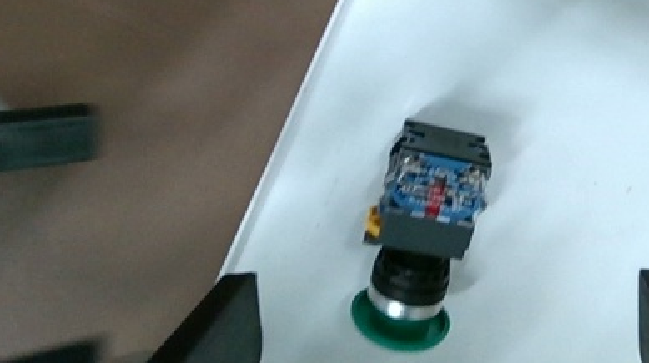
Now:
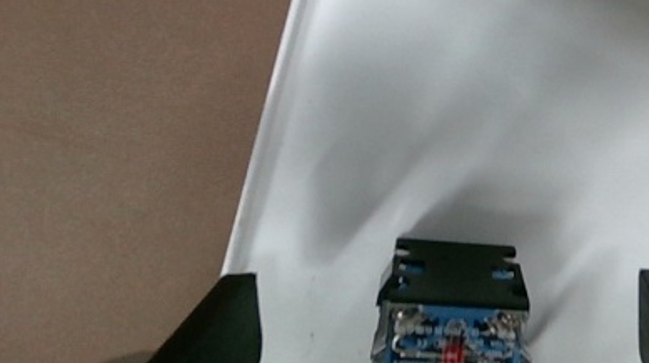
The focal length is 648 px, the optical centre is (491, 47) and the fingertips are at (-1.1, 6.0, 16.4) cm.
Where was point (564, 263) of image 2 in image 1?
[517, 154]
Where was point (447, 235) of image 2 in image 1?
[440, 122]
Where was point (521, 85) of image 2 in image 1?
[510, 29]
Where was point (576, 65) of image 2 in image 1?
[550, 21]
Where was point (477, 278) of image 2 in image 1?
[459, 146]
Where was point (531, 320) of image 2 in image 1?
[490, 184]
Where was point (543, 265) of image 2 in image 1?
[503, 152]
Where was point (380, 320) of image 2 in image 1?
[393, 162]
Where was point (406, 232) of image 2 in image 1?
[412, 115]
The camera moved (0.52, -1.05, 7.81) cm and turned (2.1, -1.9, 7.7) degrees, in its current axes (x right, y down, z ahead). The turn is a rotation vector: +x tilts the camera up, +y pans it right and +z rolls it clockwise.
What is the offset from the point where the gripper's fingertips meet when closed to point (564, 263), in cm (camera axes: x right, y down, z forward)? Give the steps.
Same point in image 1: (517, 154)
Lens distortion: small
With the camera's turn undone = (517, 154) rotated by (-2.1, 1.9, -7.7) degrees = (555, 173)
Disparity in y = 173 - 263 = -90 px
Pixels from centre = 173 - 47 = 126 px
Depth = (focal length · move down - pixels from centre · move ahead) / disparity = (648 · (-1.05) - 126 · 7.81) / (-90) = (-680.4 - 984.06) / (-90) = -1664.46 / (-90) = 18.5 cm
Right of the camera = (x - centre x) · depth / focal length = (564 - 491) · 18.5 / 648 = 2.1 cm
Down from the camera = (y - centre y) · depth / focal length = (263 - 47) · 18.5 / 648 = 6.2 cm
From the fingertips = (right, down, depth) - fingertips = (2.1, 6.2, 18.5) - (-1.1, 6.0, 16.4) = (3.2, 0.2, 2.1) cm
Would the fingertips close on that exact spot? no
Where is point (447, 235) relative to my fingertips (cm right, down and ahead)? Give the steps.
Same point in image 1: (440, 122)
Lens distortion: small
With the camera's turn undone = (440, 122) rotated by (-2.1, 1.9, -7.7) degrees = (473, 151)
Disparity in y = 151 - 235 = -84 px
Pixels from centre = 151 - 47 = 104 px
Depth = (focal length · move down - pixels from centre · move ahead) / disparity = (648 · (-1.05) - 104 · 7.81) / (-84) = (-680.4 - 812.24) / (-84) = -1492.64 / (-84) = 17.8 cm
Right of the camera = (x - centre x) · depth / focal length = (447 - 491) · 17.8 / 648 = -1.2 cm
Down from the camera = (y - centre y) · depth / focal length = (235 - 47) · 17.8 / 648 = 5.2 cm
From the fingertips = (right, down, depth) - fingertips = (-1.2, 5.2, 17.8) - (-1.1, 6.0, 16.4) = (-0.1, -0.8, 1.4) cm
Would the fingertips close on that exact spot? maybe
